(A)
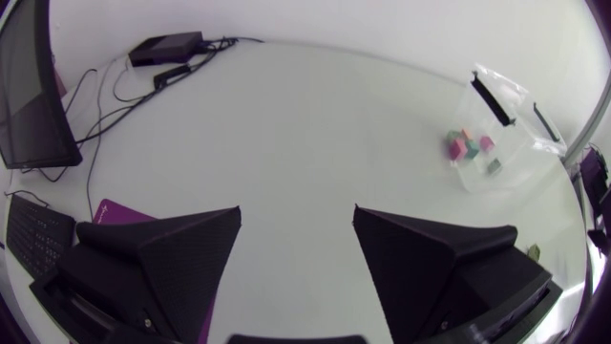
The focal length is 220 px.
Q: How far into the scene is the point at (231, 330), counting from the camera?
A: Its depth is about 18.0 cm.
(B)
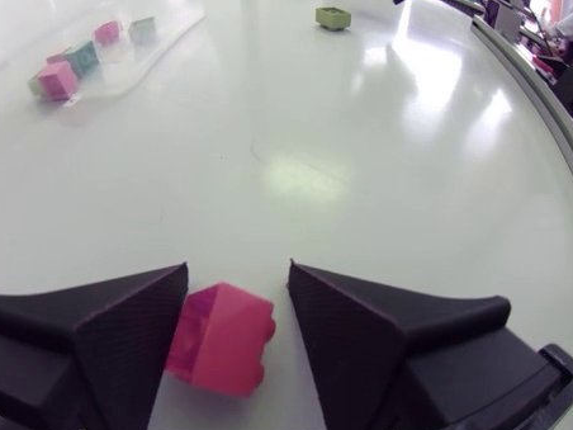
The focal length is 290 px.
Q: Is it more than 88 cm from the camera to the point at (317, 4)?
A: No
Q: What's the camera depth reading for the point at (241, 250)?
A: Close to 12.5 cm.
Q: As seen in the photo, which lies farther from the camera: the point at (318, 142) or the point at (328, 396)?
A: The point at (318, 142) is more distant.
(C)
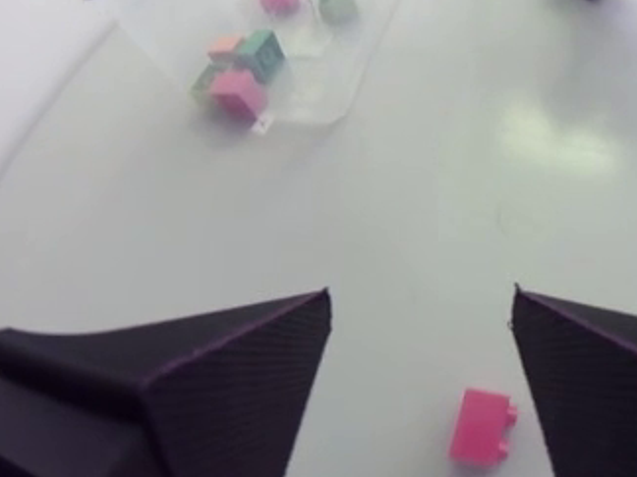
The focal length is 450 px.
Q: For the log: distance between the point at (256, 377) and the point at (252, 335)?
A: Looks like 0.8 cm.
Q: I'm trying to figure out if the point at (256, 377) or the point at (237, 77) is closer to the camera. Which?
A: That's the point at (256, 377).
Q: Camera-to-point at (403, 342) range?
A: 22.1 cm, roughly.
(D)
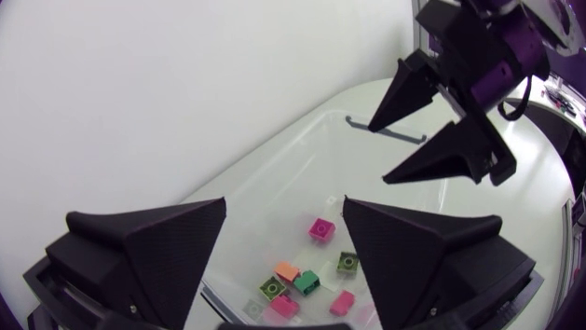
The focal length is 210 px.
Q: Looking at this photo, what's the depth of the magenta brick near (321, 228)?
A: It's roughly 33.9 cm from the lens.
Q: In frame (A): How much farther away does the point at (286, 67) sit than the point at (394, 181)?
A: About 18.2 cm further away.
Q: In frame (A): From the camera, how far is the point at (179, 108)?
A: Its depth is about 39.5 cm.
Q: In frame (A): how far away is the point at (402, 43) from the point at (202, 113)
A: Just about 58.1 cm.
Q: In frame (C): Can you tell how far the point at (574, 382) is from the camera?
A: Around 6.7 cm.
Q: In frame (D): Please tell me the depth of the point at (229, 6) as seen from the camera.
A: Depth: 35.9 cm.
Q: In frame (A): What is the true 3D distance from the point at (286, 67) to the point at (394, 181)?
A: Close to 36.2 cm.
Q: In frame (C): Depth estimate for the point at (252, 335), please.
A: Roughly 7.4 cm from the viewpoint.
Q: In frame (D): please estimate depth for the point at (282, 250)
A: Roughly 30.6 cm from the viewpoint.
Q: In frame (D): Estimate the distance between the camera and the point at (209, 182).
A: The depth is 51.6 cm.
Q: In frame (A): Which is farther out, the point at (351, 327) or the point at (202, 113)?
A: The point at (202, 113) sits farther back.
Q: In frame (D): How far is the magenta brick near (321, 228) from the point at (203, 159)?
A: Around 32.3 cm.
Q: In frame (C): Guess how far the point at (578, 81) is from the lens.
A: Estimated at 25.3 cm.
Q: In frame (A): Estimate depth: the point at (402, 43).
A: Approximately 53.3 cm.
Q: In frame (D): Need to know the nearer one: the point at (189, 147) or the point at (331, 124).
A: the point at (331, 124)
